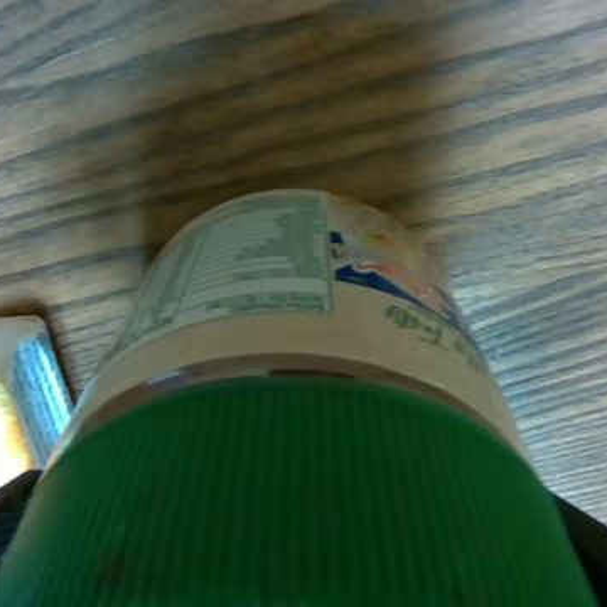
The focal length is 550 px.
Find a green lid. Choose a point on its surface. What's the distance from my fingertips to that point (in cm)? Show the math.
Where the fingertips would meet: at (280, 502), depth ≈ 9.5 cm
Green lid: at (273, 489), depth ≈ 4.6 cm
Forward = object depth − fingertip depth = 4.6 − 9.5 = -4.9 cm
Right of the fingertips ≈ 0.0 cm
Down from the fingertips ≈ -1.9 cm
Total distance = √(forward² + right² + down²) = √((-4.9)² + 0.0² + (-1.9)²) = 5.3 cm
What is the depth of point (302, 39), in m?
0.096
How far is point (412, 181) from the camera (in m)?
0.108
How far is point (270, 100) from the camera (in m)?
0.101
